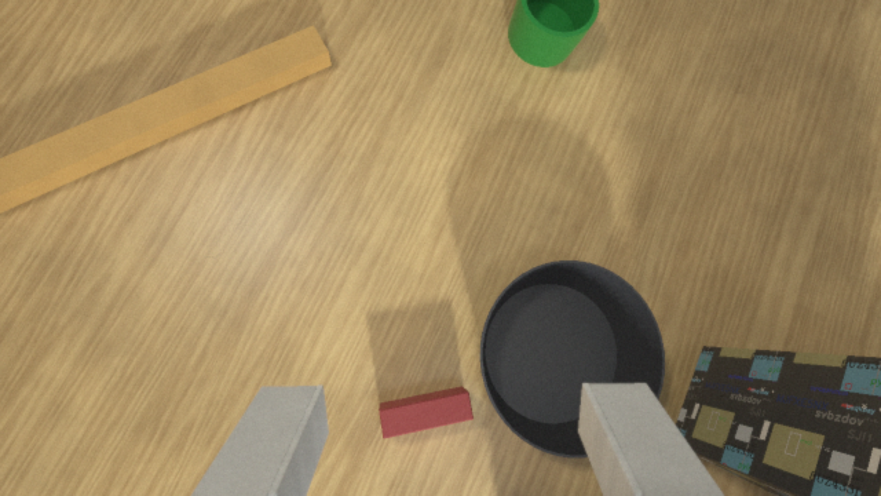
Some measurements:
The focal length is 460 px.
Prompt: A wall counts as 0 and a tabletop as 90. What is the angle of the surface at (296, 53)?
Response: 90 degrees

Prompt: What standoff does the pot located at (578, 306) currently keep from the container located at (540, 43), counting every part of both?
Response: 151 mm

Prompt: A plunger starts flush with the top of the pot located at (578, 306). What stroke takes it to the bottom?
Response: 36 mm

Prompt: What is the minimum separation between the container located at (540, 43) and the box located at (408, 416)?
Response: 236 mm

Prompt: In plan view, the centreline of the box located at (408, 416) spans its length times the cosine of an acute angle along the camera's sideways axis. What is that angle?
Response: 10 degrees

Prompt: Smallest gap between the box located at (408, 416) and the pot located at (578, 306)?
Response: 11 mm

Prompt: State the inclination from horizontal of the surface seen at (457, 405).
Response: 0 degrees

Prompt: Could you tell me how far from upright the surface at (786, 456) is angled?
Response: 0 degrees

